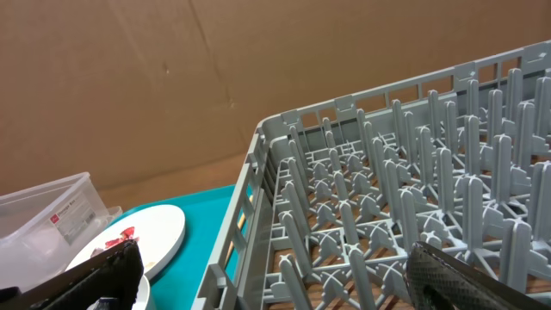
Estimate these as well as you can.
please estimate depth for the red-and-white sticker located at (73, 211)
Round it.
approximately 47 centimetres
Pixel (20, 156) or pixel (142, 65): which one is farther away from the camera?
pixel (20, 156)
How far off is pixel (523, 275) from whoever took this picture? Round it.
approximately 19 centimetres
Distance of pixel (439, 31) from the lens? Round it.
approximately 51 centimetres
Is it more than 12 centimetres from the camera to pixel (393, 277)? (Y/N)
Y
